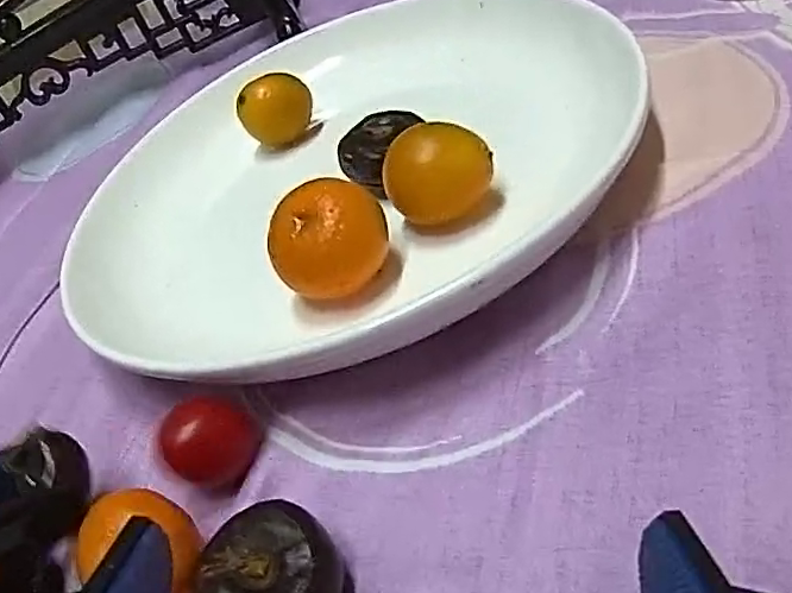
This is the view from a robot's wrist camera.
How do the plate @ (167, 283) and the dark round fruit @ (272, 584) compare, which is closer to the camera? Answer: dark round fruit
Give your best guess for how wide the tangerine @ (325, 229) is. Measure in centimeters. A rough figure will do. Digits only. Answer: 4
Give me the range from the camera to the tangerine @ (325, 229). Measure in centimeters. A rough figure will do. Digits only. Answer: 23
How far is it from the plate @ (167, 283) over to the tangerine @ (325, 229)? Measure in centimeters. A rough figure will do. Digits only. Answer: 11
